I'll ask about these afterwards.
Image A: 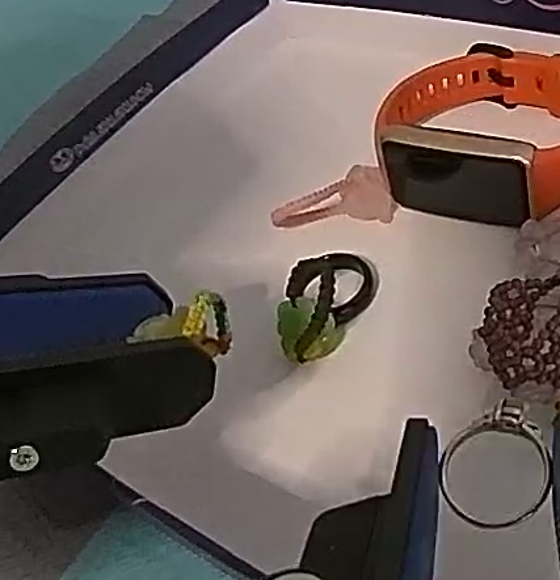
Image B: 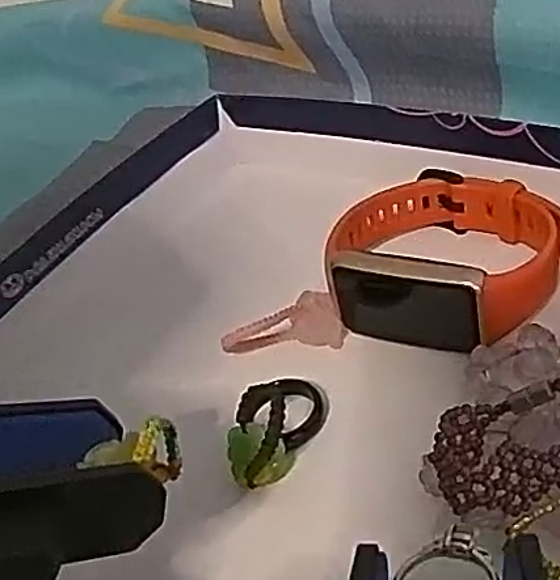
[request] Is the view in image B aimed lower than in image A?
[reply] no
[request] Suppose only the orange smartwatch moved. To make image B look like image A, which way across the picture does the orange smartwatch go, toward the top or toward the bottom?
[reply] toward the top
